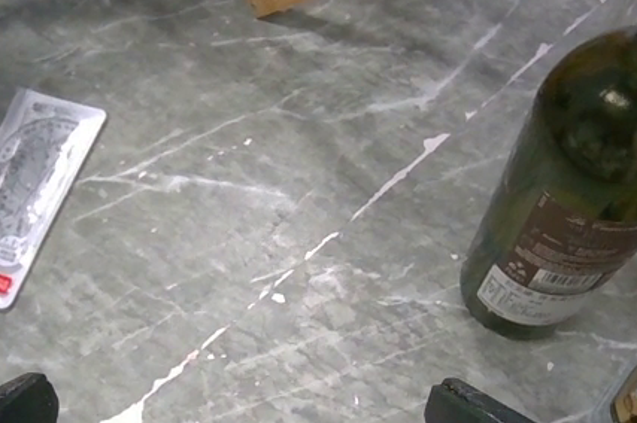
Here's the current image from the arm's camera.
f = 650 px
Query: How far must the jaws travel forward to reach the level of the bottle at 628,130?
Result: Around 12.1 cm forward.
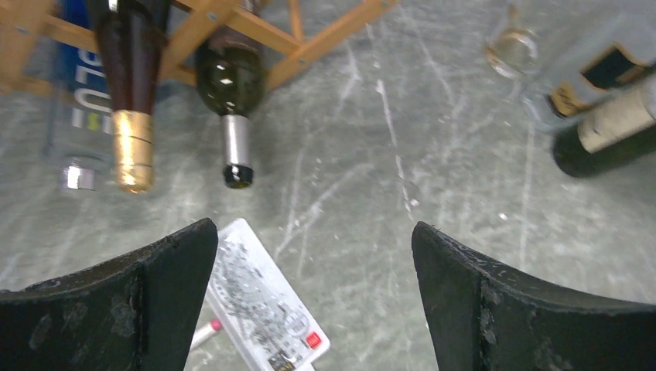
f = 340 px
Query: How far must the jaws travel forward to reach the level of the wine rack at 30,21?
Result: Around 18.6 cm forward.
